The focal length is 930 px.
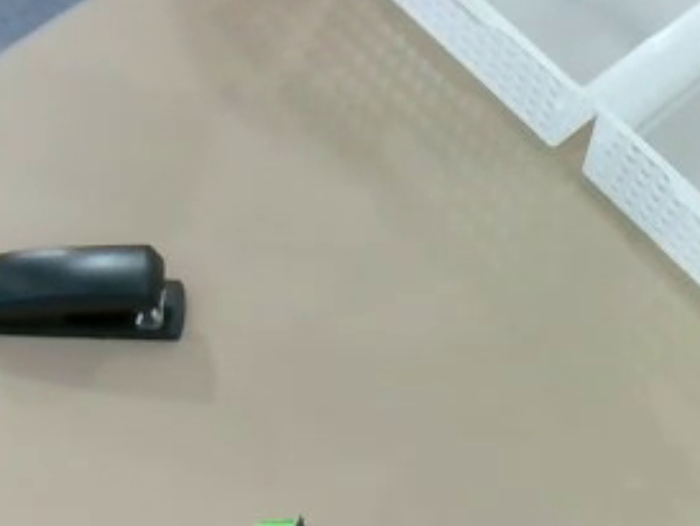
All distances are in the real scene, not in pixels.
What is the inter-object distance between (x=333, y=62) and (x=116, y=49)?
0.14m

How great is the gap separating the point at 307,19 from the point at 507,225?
0.19 meters

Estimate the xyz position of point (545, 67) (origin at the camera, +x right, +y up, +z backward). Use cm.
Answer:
(10.5, 10.7, -49.1)

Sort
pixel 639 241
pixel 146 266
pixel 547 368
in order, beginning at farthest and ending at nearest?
pixel 639 241 → pixel 547 368 → pixel 146 266

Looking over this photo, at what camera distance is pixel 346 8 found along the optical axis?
0.59 meters

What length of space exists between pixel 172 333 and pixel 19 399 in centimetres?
9.1

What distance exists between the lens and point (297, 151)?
0.54 metres

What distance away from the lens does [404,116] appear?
0.55 meters

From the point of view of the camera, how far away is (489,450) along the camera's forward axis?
18.41 inches

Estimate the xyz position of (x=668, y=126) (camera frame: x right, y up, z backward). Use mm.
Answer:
(200, 87, -559)

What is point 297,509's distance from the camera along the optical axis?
0.45 m

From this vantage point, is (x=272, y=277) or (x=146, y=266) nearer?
(x=146, y=266)

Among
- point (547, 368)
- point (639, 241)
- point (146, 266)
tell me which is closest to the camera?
point (146, 266)

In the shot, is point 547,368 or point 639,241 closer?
point 547,368

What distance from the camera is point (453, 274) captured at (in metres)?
0.51

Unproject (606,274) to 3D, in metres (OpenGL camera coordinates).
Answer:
(0.145, -0.007, -0.513)

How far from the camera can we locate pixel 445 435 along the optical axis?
0.47 m

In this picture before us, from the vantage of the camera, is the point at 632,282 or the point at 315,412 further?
the point at 632,282

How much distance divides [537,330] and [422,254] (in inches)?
3.01

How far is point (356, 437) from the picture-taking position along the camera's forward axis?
46.9 cm

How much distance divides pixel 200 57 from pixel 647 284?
304mm

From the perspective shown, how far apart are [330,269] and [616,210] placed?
0.567 feet

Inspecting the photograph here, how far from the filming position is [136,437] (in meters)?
0.46
